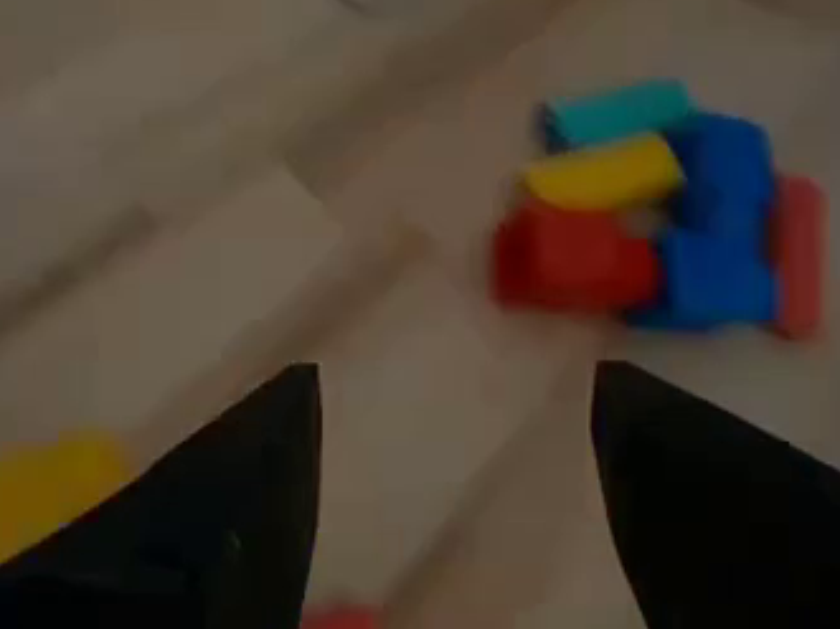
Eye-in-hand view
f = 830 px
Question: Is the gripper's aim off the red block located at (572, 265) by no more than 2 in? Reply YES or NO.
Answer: NO

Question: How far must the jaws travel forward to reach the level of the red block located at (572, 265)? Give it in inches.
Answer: 7.2

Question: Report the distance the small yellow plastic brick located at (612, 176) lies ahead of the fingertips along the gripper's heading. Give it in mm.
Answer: 233

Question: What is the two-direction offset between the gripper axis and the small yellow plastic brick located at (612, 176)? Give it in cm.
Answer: right by 8.1, down by 2.9

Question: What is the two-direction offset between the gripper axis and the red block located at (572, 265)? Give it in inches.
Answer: right by 2.2, down by 1.9

